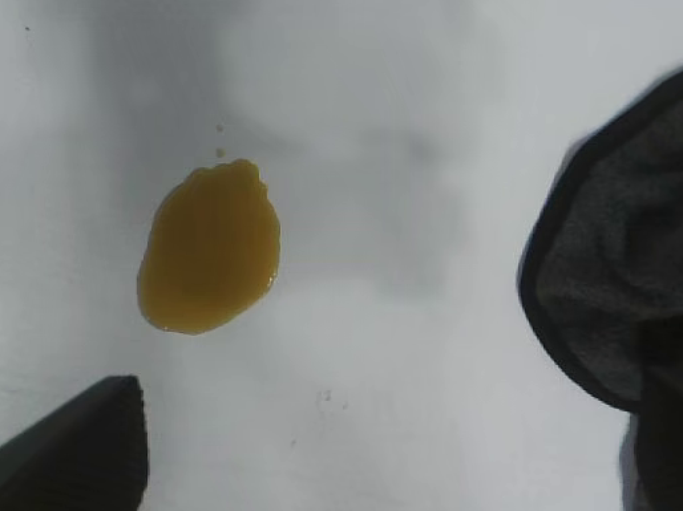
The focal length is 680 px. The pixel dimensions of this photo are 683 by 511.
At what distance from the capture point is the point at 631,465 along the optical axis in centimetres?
24.6

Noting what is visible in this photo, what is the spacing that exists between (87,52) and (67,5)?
2.1 centimetres

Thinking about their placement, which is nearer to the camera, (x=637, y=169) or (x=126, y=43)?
(x=637, y=169)

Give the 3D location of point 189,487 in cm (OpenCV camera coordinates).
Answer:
(-6.2, 9.6, 28.7)

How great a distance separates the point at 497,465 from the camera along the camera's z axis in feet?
0.85

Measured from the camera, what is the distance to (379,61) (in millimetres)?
263

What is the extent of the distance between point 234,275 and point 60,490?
18.2cm

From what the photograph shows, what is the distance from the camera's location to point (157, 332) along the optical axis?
0.29 m

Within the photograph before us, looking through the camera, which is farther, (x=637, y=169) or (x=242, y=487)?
(x=242, y=487)

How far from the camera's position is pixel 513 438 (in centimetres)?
25.7

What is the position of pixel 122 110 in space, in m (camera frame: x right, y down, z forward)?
(-0.091, -0.060, 0.290)

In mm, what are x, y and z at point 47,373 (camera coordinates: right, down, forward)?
(-124, 50, 300)

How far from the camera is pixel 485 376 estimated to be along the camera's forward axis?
0.26 metres

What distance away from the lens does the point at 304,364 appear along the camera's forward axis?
27.5cm

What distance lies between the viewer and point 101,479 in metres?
0.10

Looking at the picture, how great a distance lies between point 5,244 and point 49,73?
0.07 metres

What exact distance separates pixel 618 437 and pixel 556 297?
57 mm

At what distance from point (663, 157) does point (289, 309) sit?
15.1cm

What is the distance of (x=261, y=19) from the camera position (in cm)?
27.4

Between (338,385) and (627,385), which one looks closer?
(627,385)

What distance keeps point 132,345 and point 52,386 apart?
0.131ft
